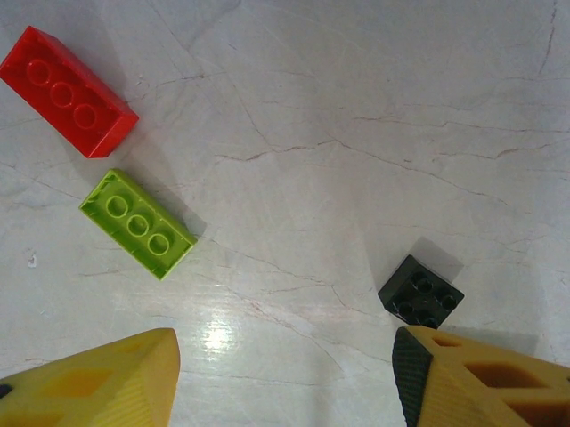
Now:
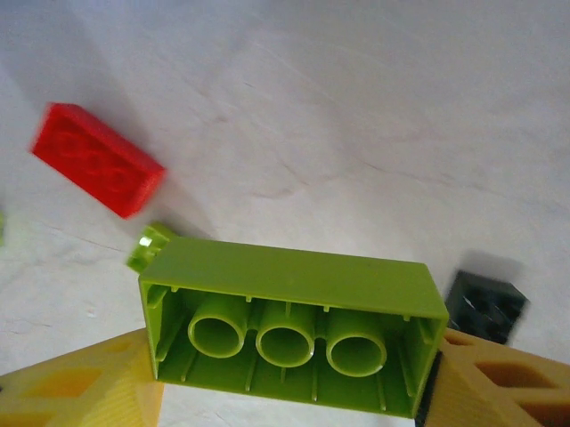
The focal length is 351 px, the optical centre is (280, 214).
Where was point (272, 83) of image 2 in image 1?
[255, 48]
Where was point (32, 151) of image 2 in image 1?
[0, 75]
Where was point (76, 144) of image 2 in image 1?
[48, 73]
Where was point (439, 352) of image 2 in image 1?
on the gripper
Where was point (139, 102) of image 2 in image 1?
[121, 47]
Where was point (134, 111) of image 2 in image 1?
[114, 55]
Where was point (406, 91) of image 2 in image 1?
[378, 75]
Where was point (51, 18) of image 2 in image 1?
out of view
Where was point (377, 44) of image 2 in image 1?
[356, 28]
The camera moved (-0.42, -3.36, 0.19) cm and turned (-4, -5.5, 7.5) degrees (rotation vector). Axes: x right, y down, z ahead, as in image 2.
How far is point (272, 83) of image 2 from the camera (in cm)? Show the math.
Match in image 1: (255, 48)
Lens distortion: small
Corrected for the turn = (255, 48) rotated by (4, 5.5, -7.5) degrees = (265, 21)
Disparity in y = 21 − 83 = -62 px
Pixels from centre = 21 − 214 = -193 px
Depth = (focal length × move down − pixels from centre × move ahead) ÷ disparity = (351 × (-3.36) − (-193) × 0.19) ÷ (-62) = (-1179.36 − (-36.67)) ÷ (-62) = -1142.69 ÷ (-62) = 18.4 cm
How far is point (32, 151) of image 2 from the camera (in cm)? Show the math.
Match in image 1: (0, 75)
Lens distortion: small
Corrected for the turn = (0, 75) rotated by (4, 5.5, -7.5) degrees = (29, 91)
Disparity in y = 91 − 151 = -60 px
Pixels from centre = 91 − 214 = -123 px
Depth = (focal length × move down − pixels from centre × move ahead) ÷ disparity = (351 × (-3.36) − (-123) × 0.19) ÷ (-60) = (-1179.36 − (-23.37)) ÷ (-60) = -1155.99 ÷ (-60) = 19.3 cm
